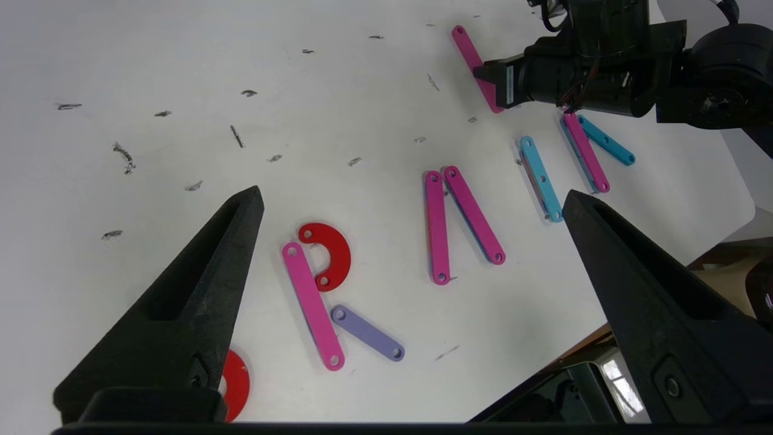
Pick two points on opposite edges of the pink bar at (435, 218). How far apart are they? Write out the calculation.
True size ≈ 13.0 cm
Edge pixels: (432, 171), (441, 284)
Size in pixels = √((441 − 432)² + (284 − 171)²) = 113 px
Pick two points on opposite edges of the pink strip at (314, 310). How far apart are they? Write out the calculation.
True size ≈ 13.2 cm
Edge pixels: (288, 243), (337, 370)
Size in pixels = √((337 − 288)² + (370 − 243)²) = 136 px
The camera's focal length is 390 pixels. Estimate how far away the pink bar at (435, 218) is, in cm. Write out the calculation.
Distance from the camera = focal length × true size ÷ size in pixels = 390 × 13.0 ÷ 113 = 44.9 cm
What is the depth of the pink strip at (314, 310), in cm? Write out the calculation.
Distance from the camera = focal length × true size ÷ size in pixels = 390 × 13.2 ÷ 136 = 37.9 cm
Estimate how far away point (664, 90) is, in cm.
34.7
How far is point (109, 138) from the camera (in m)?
0.359
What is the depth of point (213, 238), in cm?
9.7
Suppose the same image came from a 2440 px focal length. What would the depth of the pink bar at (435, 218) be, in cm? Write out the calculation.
Distance from the camera = focal length × true size ÷ size in pixels = 2440 × 13.0 ÷ 113 = 280.7 cm
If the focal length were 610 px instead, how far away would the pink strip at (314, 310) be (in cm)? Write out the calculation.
Distance from the camera = focal length × true size ÷ size in pixels = 610 × 13.2 ÷ 136 = 59.2 cm
